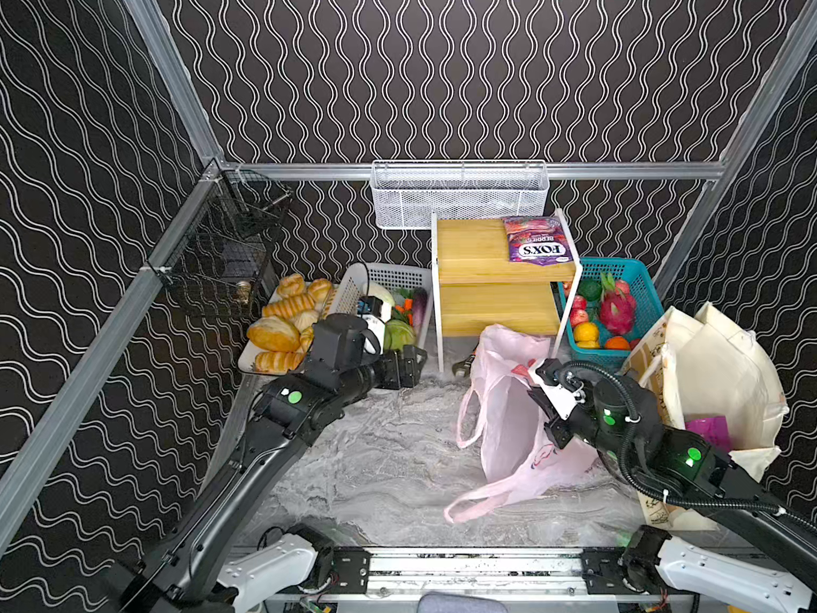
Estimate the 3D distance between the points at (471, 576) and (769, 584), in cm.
46.4
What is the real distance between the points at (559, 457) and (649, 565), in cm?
21.5
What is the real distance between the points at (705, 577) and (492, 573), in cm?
36.0
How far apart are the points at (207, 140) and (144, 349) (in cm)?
47.8
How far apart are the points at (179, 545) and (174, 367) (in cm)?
52.0
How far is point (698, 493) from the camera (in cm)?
46.0
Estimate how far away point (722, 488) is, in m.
0.460
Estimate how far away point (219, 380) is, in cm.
97.2
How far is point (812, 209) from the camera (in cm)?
72.4
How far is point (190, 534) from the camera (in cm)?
39.9
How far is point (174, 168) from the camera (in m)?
0.817
